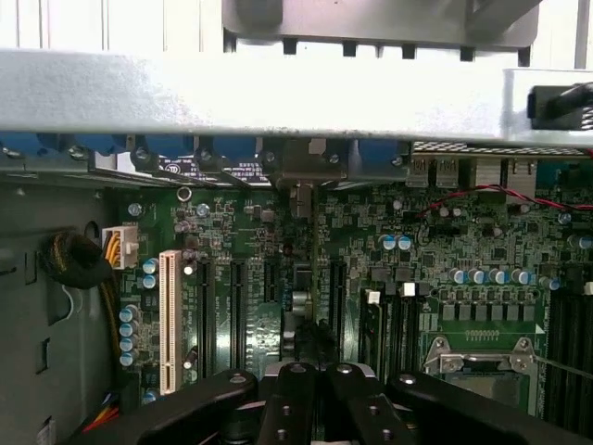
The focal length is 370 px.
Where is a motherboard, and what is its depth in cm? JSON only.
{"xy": [441, 289], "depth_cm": 23.1}
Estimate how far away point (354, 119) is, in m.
0.08
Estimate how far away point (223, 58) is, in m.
0.07
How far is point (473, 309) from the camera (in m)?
0.23
